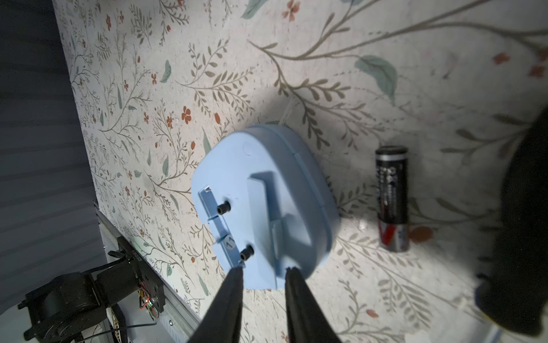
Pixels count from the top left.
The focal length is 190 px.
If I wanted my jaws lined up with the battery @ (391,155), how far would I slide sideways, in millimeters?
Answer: Something like 56 millimeters right.
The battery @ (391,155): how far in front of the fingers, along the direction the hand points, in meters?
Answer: The battery @ (391,155) is 0.018 meters ahead.
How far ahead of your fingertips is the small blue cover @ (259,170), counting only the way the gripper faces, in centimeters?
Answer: 2.8 centimeters forward.
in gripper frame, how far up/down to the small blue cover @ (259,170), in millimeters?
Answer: It's 41 millimeters up in the gripper's frame.
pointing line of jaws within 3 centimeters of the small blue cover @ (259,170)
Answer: no
